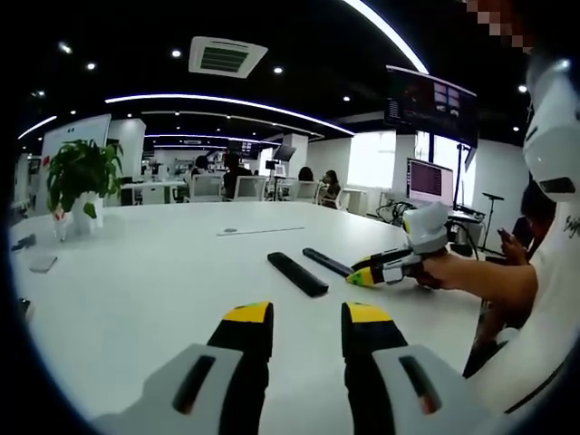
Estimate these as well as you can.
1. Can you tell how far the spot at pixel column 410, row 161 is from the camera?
84.6 centimetres from the camera.
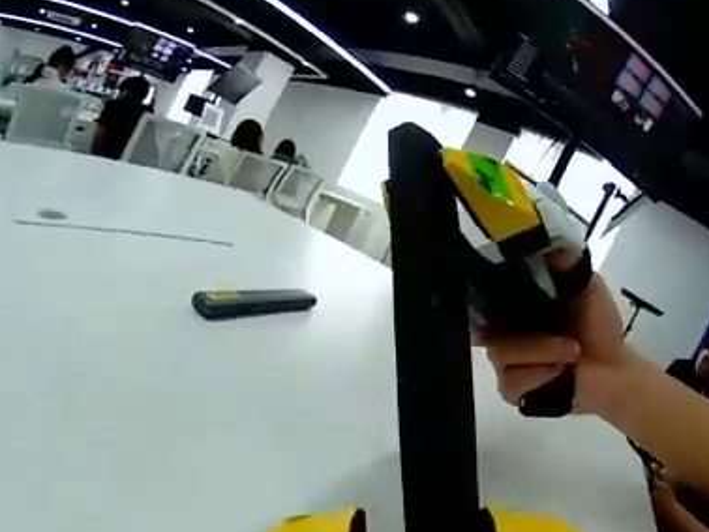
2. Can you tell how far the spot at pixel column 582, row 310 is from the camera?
20.0 centimetres from the camera.
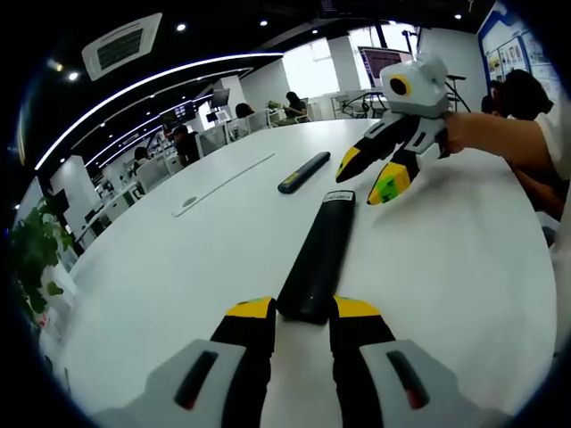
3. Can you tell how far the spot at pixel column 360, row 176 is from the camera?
26.2 centimetres from the camera.
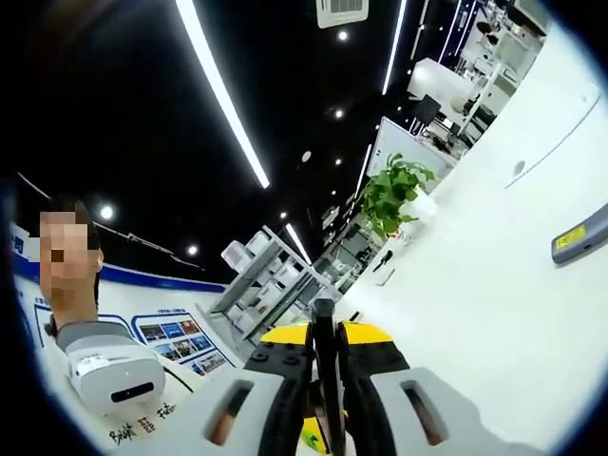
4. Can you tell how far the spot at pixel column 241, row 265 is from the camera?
253.6 centimetres from the camera.
